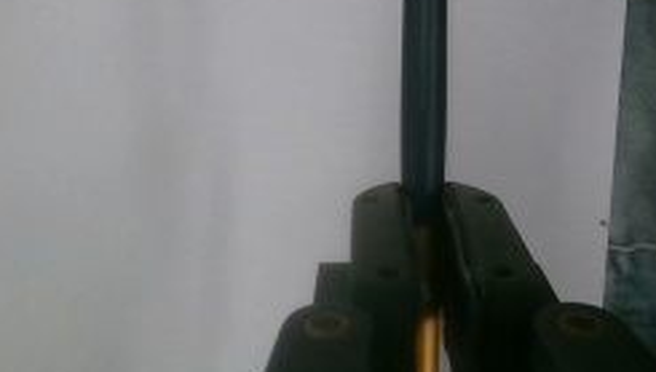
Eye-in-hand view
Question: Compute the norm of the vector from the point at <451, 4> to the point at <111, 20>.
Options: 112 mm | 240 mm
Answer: 112 mm

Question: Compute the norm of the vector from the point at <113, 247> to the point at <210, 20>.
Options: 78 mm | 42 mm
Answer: 78 mm

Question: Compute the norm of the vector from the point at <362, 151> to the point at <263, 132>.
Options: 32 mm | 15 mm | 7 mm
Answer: 32 mm

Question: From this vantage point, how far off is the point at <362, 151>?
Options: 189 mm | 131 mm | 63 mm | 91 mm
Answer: 189 mm

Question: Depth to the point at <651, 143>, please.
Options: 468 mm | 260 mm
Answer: 260 mm

